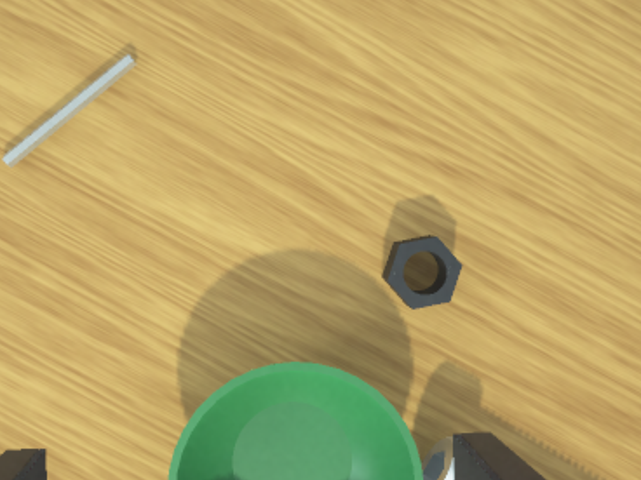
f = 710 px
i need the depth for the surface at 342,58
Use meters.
The depth is 0.283 m.
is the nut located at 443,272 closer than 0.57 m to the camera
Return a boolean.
True
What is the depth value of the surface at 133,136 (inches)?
I'd estimate 10.9 in.
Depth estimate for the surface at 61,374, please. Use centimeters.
It's about 28.0 cm away.
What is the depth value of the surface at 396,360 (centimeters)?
That's 29.1 cm.
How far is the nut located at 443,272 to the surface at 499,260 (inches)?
Just about 1.0 in.
